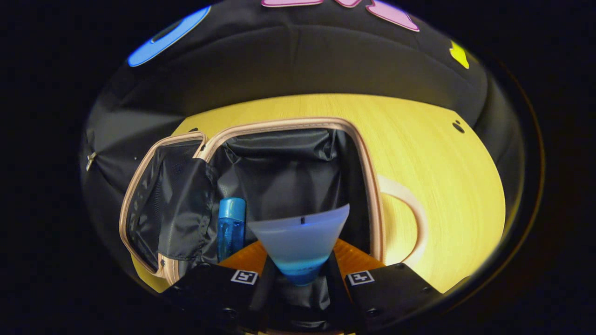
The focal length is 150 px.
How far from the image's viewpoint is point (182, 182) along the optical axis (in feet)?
0.524

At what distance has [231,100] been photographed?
1.214ft

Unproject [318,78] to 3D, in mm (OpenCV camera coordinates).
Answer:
(51, -275, 317)

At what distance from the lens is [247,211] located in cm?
20.4

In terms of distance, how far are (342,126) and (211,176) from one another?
0.212 meters

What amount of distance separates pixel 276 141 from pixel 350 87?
306 millimetres

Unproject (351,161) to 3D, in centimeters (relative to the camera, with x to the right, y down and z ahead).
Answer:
(6.5, -1.4, 17.9)

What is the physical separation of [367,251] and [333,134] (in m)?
0.174

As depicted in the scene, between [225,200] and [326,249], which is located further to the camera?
[225,200]

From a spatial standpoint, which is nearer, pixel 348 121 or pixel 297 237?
pixel 297 237

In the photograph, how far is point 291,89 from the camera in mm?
354

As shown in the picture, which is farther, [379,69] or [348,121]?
[379,69]

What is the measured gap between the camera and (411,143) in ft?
0.829

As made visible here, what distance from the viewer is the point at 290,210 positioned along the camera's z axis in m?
0.201

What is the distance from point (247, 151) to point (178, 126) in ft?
1.400

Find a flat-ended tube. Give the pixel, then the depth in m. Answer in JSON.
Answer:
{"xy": [299, 242], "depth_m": 0.073}

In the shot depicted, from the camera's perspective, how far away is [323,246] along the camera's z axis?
0.080m

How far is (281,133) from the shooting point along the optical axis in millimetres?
217
